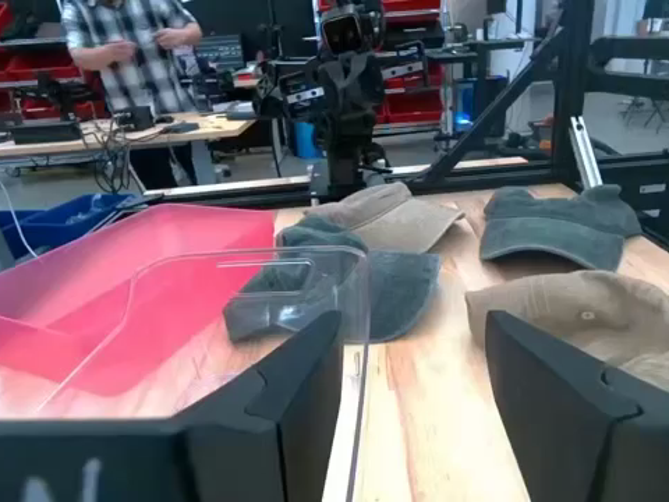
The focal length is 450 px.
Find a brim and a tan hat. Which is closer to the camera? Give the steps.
Brim: pixel (559, 237), depth ≈ 48.1 cm
Tan hat: pixel (402, 223), depth ≈ 56.4 cm
Compare the depths: 48.1 < 56.4
Answer: brim
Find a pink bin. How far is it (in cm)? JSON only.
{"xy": [98, 306], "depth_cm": 49.6}
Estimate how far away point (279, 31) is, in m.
4.469
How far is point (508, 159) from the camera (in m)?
0.900
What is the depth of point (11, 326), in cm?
35.7
